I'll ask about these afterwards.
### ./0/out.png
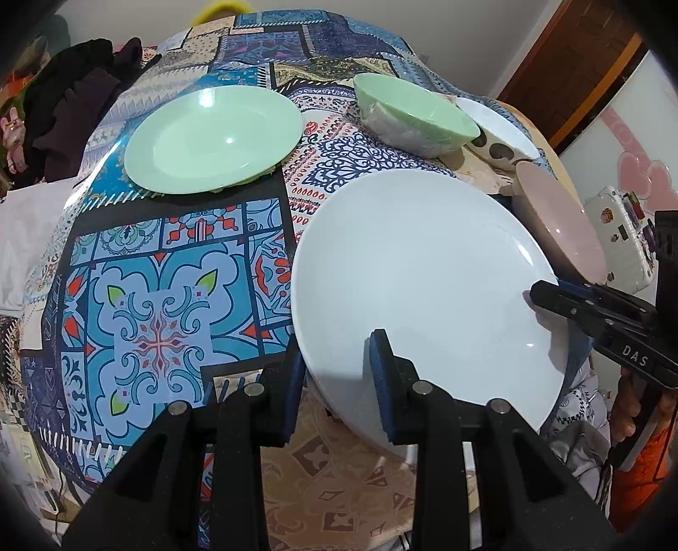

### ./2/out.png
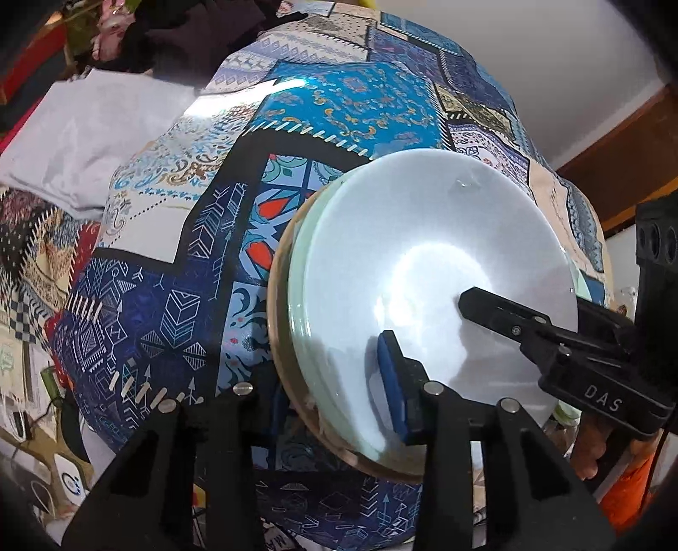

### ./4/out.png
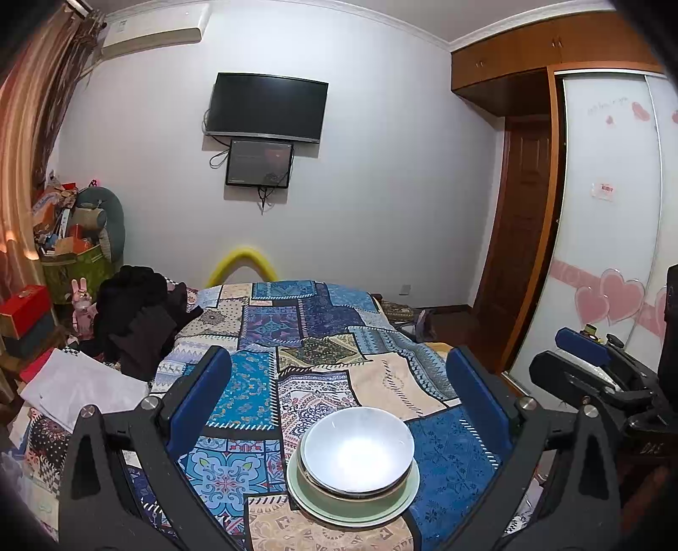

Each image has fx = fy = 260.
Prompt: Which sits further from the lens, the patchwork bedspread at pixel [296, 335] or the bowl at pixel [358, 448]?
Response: The patchwork bedspread

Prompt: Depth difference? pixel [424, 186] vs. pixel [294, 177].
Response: 292mm

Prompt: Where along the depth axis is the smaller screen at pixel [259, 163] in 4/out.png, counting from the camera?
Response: 1396mm

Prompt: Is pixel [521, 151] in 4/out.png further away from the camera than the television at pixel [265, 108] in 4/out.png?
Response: Yes

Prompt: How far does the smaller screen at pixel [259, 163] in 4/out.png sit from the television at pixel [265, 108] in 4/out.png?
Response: 354mm

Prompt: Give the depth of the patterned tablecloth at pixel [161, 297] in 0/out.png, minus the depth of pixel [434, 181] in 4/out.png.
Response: -1718mm

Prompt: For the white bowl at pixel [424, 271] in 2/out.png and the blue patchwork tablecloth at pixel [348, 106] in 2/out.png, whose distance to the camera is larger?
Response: The blue patchwork tablecloth

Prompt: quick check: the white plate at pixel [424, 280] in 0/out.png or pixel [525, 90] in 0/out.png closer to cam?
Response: The white plate at pixel [424, 280] in 0/out.png

